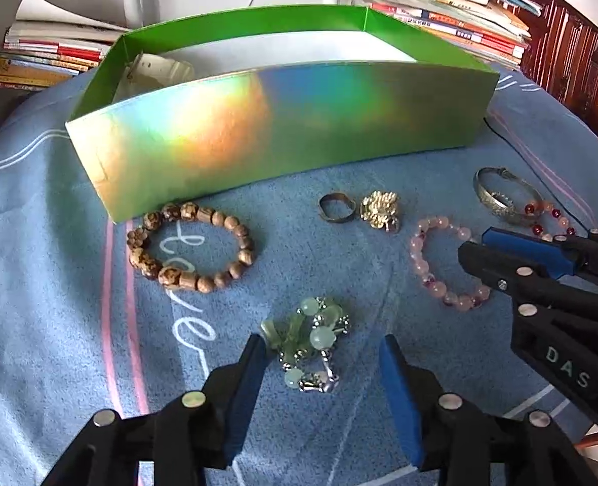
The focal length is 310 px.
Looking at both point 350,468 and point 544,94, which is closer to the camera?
point 350,468

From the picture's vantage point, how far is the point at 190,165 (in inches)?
6.11

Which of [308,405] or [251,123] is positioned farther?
[251,123]

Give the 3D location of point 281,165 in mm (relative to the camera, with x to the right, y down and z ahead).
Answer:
(-10, -46, 180)

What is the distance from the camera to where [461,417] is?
0.202 feet

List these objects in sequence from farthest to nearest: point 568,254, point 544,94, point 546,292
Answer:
point 544,94 → point 568,254 → point 546,292

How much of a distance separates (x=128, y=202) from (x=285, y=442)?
145 millimetres

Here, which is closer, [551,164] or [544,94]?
[551,164]

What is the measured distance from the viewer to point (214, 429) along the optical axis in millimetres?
67

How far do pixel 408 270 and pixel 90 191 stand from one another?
215 millimetres

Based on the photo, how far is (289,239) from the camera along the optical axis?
16.3 cm

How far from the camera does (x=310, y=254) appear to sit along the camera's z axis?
0.157 meters

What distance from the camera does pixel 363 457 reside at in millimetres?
98

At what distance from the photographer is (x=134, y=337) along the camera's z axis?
0.125 m

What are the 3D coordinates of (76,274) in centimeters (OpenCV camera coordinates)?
(-12.6, 1.5, 14.2)

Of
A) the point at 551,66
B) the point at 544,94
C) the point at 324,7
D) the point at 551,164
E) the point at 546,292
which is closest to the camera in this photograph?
the point at 546,292

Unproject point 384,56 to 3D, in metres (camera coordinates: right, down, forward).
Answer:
(0.089, -0.207, 0.289)

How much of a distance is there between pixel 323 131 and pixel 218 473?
176mm

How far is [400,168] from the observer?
0.662ft

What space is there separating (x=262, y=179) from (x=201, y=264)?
0.064 metres

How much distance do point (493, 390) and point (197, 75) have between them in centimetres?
35.8

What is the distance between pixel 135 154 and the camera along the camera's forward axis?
0.446 feet

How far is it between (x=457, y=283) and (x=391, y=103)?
4.35 inches
